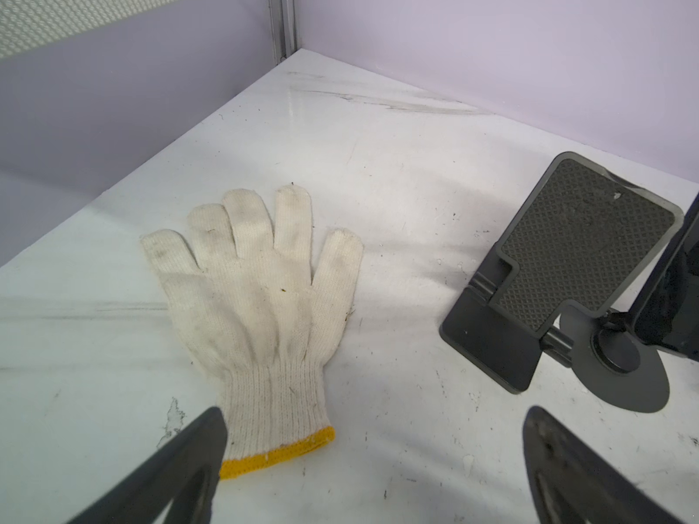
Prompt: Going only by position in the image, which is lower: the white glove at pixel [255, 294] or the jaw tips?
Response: the jaw tips

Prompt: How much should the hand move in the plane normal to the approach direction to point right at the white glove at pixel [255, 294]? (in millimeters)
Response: left: 89, then down: 31

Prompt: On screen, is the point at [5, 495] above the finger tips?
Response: no

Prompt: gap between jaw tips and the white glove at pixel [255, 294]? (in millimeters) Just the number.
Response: 151

